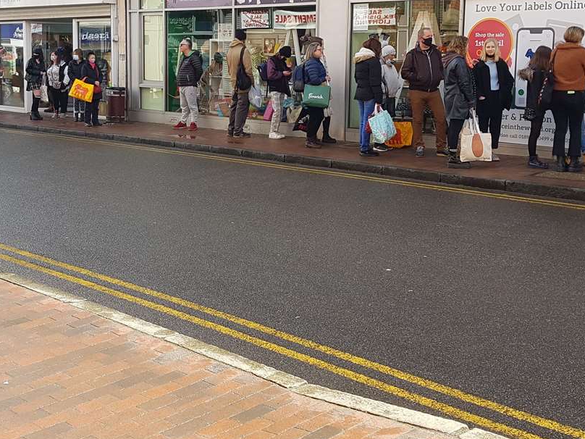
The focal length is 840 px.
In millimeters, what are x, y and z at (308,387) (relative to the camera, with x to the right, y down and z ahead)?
(79, 842, 4312)

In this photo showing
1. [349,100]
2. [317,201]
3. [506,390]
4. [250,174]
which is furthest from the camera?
[349,100]

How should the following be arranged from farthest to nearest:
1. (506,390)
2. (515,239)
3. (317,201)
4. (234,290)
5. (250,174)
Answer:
(250,174), (317,201), (515,239), (234,290), (506,390)

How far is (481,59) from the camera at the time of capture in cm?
1220

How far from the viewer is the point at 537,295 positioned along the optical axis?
20.2 ft

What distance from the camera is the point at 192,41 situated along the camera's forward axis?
17.9 m

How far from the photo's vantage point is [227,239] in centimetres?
781

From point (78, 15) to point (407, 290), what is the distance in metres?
16.7

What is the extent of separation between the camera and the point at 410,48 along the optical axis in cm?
1388

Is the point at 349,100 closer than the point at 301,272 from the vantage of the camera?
No

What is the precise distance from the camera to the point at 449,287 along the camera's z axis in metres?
6.33

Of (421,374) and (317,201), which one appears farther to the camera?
(317,201)

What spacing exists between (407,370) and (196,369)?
1164 millimetres

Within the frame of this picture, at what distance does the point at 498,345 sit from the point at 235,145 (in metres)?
9.80

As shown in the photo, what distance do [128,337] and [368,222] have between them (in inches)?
162

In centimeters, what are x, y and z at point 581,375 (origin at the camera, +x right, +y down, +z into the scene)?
(155, 83, 468)

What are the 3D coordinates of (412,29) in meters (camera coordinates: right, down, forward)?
(2.04, -3.24, 14.19)

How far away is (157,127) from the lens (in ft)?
58.8

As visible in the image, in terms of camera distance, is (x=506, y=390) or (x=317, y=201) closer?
(x=506, y=390)

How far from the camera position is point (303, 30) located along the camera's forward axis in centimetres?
1570

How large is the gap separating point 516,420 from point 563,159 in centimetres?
791

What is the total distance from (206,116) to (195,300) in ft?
40.3

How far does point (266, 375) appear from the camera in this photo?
445cm
